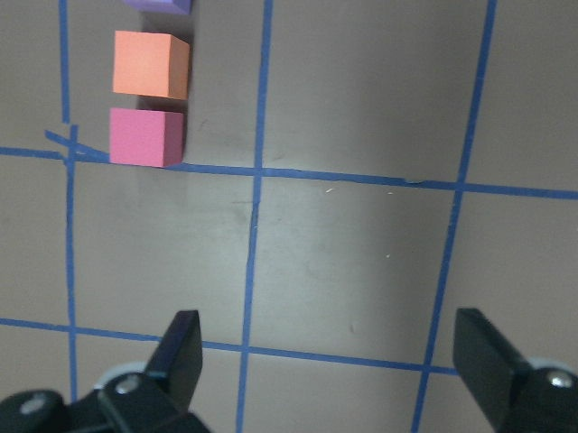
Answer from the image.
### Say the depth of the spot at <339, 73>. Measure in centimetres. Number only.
47.4

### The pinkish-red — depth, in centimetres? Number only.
44.9

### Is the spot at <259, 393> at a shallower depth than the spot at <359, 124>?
No.

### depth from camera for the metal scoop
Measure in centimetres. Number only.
Not visible.

